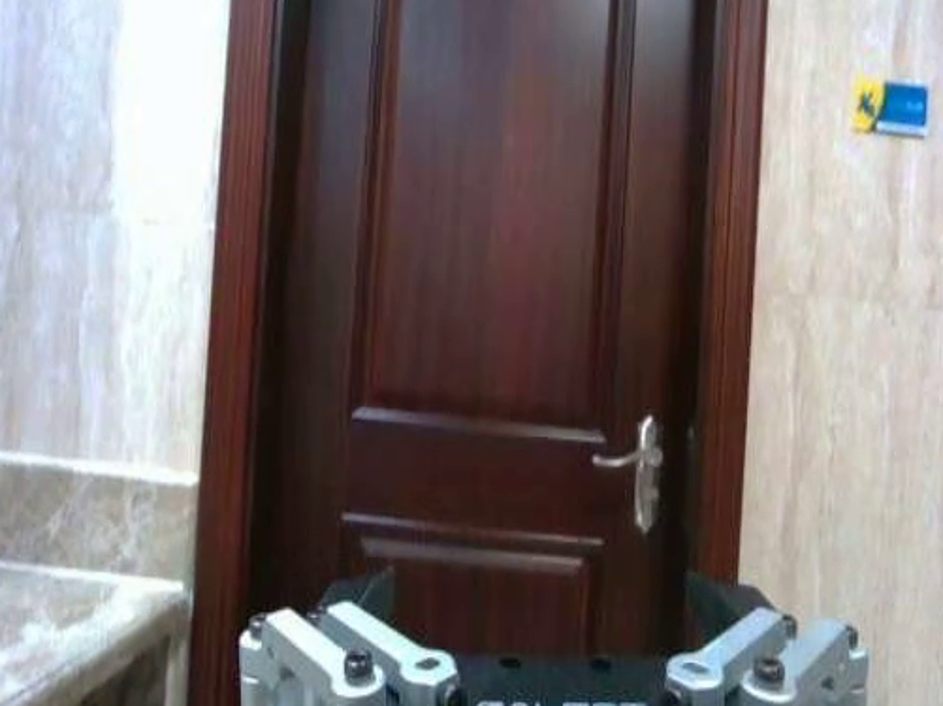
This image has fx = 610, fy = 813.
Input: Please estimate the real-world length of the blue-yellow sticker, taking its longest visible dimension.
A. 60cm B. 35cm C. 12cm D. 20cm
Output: C
